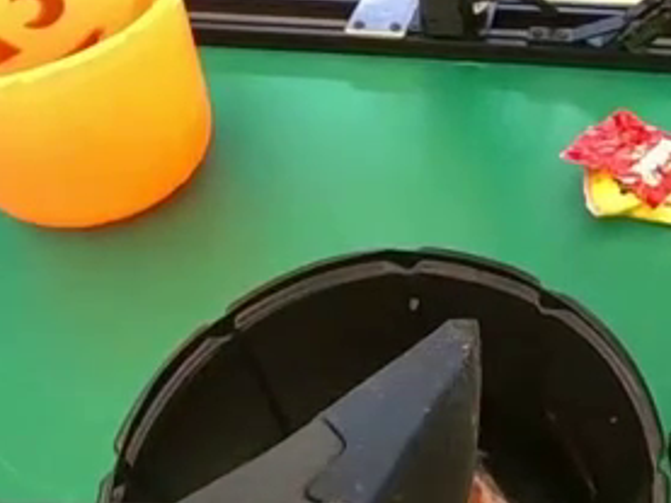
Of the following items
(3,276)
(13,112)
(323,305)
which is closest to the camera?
(323,305)

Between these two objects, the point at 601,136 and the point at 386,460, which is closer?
the point at 386,460

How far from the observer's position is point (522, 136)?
54.4 centimetres

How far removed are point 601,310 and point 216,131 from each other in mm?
316

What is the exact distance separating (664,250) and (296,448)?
43.0cm

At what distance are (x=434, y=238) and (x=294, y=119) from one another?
16.6cm

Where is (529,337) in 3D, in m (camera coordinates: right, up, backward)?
(0.076, -0.034, -0.300)

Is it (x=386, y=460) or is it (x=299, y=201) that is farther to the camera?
(x=299, y=201)

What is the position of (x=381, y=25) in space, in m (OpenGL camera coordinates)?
(0.038, 0.184, -0.639)

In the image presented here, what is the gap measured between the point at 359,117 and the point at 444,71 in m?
0.082

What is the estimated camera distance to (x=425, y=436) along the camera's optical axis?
0.077m

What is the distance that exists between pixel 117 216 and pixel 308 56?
21.2cm

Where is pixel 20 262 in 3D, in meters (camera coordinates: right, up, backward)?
(-0.190, -0.006, -0.540)

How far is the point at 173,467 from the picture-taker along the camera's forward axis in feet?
0.967

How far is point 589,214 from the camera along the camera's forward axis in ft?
1.584

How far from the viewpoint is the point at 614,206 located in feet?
1.518

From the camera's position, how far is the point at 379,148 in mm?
560

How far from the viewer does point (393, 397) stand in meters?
0.081

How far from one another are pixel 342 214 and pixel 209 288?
0.095m

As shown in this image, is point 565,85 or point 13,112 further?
point 565,85

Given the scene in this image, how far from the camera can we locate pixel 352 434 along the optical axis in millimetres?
74

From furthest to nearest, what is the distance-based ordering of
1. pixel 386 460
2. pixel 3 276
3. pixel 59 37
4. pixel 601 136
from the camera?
pixel 59 37 → pixel 3 276 → pixel 601 136 → pixel 386 460

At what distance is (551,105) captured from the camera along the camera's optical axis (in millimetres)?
562
